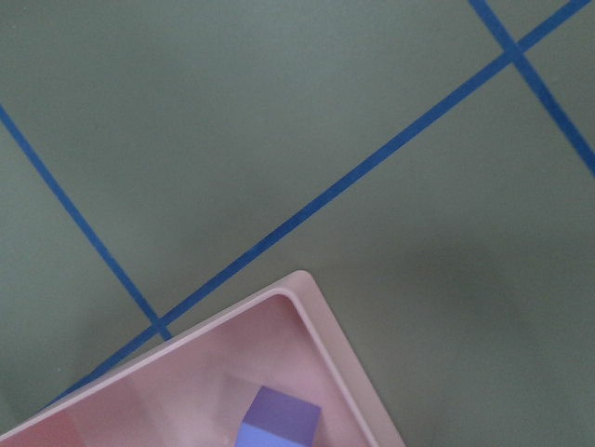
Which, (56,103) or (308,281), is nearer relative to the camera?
(308,281)

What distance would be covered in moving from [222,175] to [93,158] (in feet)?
0.385

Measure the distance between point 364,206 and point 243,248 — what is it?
10.8 centimetres

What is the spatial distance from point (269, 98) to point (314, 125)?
4.4 cm

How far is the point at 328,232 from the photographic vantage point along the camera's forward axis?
355 millimetres

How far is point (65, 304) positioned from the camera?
1.278 ft

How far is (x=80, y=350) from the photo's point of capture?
39.1 centimetres

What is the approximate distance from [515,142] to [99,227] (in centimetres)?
35.5

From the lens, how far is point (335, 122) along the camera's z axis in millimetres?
351

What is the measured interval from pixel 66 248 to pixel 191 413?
0.185 m

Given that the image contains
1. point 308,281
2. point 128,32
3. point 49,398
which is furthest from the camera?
point 49,398

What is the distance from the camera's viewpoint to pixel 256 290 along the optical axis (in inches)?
14.34

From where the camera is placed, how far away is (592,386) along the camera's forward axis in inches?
13.21

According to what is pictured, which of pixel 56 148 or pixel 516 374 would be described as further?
pixel 56 148

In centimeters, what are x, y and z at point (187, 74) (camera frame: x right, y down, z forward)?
(-9.4, -12.5, 36.5)

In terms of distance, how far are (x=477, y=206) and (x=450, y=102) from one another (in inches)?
3.34

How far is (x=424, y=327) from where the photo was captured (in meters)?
0.352

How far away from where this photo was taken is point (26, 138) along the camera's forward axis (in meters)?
0.381

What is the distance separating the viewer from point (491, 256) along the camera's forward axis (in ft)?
1.124

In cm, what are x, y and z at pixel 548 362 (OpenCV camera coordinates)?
(19.9, 11.2, 34.1)

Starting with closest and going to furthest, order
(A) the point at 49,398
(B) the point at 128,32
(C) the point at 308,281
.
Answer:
(C) the point at 308,281
(B) the point at 128,32
(A) the point at 49,398

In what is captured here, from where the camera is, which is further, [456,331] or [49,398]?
[49,398]

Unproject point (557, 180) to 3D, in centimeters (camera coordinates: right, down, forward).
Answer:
(20.0, -3.2, 33.0)
